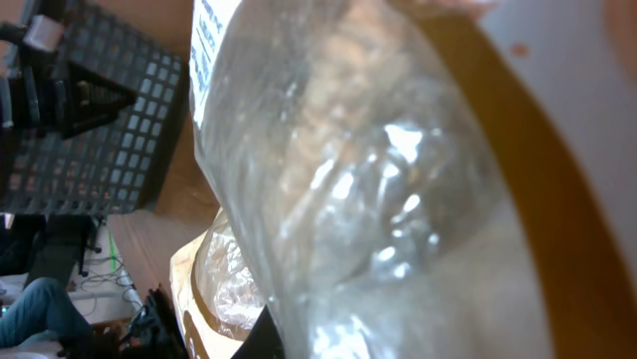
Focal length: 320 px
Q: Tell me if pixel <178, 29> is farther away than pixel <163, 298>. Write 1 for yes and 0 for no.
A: 1
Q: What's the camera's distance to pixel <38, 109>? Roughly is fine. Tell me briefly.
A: Approximately 14 in.
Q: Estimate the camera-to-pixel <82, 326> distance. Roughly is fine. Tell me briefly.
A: About 76 in from the camera.
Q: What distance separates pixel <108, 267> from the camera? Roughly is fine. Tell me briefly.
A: Close to 114 in.
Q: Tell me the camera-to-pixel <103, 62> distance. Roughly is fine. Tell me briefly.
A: 21 in from the camera.
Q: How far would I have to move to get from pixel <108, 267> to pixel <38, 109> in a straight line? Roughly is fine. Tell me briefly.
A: Somewhere around 122 in.
